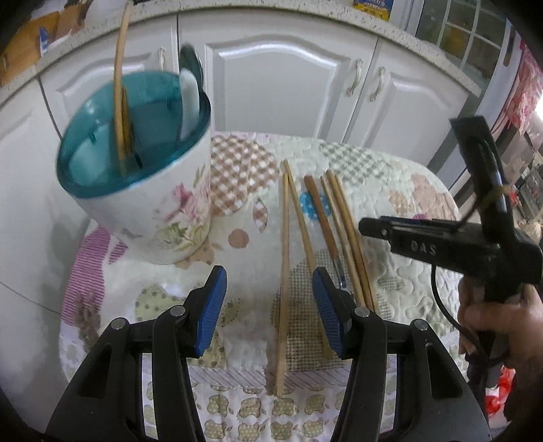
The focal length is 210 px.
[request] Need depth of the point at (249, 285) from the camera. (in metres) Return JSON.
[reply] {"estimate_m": 0.179}
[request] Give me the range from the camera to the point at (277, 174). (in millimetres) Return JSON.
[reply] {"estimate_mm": 260}
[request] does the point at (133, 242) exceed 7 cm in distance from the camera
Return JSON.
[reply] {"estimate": true}
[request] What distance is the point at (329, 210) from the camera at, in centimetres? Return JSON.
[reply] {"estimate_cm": 23.3}
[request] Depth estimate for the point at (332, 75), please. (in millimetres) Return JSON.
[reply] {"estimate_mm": 392}
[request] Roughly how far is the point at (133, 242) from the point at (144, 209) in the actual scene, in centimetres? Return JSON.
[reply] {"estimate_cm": 4.7}
